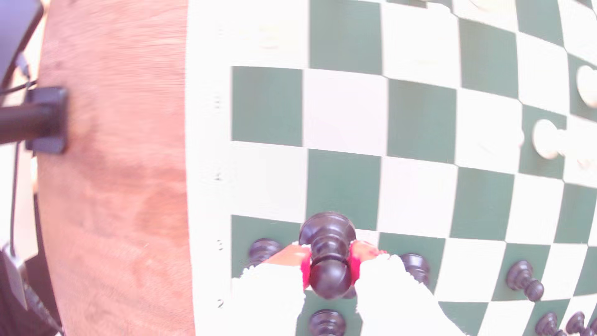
pixel x=170, y=255 range from camera	19.7 centimetres
depth reading for pixel x=229, y=250	19.3 centimetres
pixel x=80, y=87 distance from viewpoint	18.2 centimetres
pixel x=120, y=109 observed depth	18.4 centimetres
range to pixel x=272, y=83	17.6 centimetres
camera depth of pixel x=397, y=40	16.9 centimetres
depth reading for pixel x=569, y=157	17.4 centimetres
